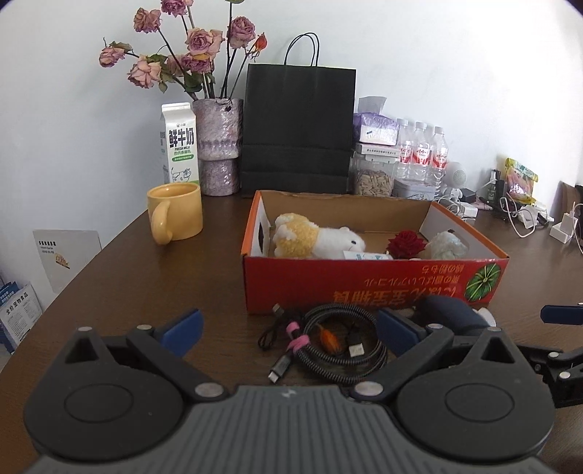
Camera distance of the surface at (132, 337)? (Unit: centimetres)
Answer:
approx. 8.0cm
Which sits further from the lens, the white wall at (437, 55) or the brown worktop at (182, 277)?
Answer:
the white wall
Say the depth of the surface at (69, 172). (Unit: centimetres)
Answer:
approx. 69.4cm
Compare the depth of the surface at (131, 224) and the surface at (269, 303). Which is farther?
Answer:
the surface at (131, 224)
